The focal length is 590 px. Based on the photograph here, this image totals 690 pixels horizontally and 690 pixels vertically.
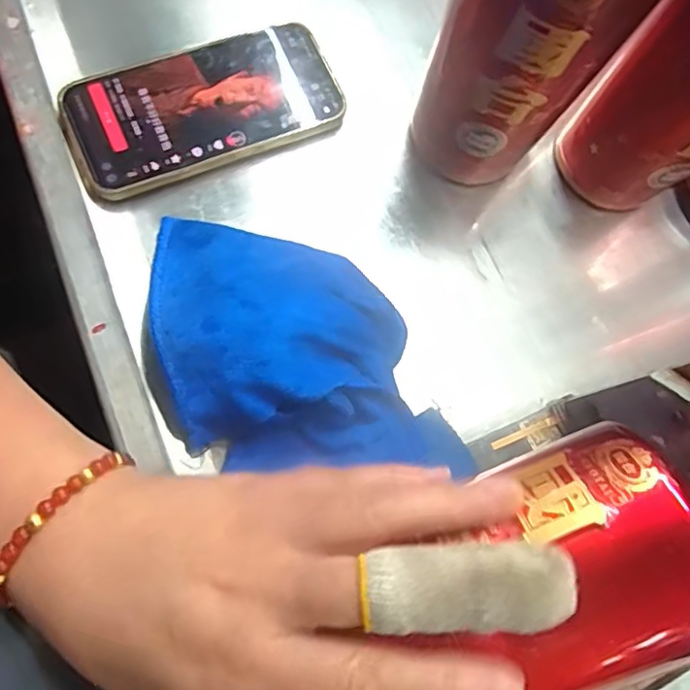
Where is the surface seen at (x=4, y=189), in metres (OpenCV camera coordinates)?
(-0.427, -0.195, 0.738)

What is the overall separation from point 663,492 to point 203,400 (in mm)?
201

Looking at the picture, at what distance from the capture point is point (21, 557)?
0.680 feet

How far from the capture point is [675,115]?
0.29m

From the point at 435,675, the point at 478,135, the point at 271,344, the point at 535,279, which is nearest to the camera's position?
the point at 435,675

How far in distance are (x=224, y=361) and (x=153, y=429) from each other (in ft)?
0.20

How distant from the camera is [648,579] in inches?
8.13

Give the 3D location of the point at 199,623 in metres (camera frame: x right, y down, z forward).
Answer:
(-0.046, 0.088, 0.191)

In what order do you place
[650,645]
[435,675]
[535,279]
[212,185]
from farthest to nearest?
[535,279] → [212,185] → [650,645] → [435,675]

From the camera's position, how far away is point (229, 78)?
13.94 inches

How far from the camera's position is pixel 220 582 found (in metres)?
0.20

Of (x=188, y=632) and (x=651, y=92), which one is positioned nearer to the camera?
(x=188, y=632)

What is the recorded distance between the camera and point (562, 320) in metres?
0.56

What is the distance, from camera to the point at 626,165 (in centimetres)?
33.1

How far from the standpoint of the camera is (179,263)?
0.31m

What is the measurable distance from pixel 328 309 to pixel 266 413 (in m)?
0.06

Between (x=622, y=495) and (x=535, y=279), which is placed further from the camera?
(x=535, y=279)

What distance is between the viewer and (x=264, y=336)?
278mm

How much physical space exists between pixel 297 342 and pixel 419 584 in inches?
5.26

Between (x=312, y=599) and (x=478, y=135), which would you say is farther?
(x=478, y=135)

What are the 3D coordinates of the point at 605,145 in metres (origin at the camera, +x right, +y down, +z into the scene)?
(0.147, -0.113, 0.333)

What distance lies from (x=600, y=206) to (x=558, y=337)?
0.666 feet

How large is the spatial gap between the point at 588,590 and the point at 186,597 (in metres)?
0.14
